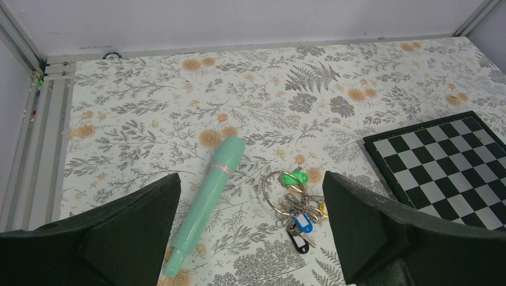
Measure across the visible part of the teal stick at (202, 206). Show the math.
Physical span ~ 3.3 cm
Endpoints: (193, 201), (212, 211)
Span in pixels = sqrt((212 - 193)**2 + (211 - 201)**2) = 21 px
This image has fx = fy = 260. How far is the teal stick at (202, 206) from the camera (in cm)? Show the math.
Depth = focal length * physical span / span in pixels = 260 * 3.3 / 21 = 40.9 cm
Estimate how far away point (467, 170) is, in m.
0.500
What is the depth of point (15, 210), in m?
0.386
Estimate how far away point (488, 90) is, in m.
0.676
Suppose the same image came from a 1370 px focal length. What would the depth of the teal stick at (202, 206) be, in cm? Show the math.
Depth = focal length * physical span / span in pixels = 1370 * 3.3 / 21 = 215.3 cm
